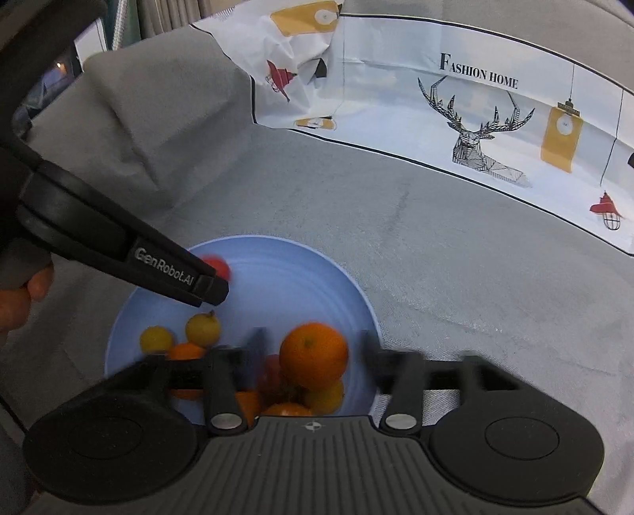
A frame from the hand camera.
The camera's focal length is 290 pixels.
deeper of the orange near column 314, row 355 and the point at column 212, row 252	the point at column 212, row 252
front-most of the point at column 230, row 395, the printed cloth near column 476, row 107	the point at column 230, row 395
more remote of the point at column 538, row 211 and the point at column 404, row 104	the point at column 404, row 104
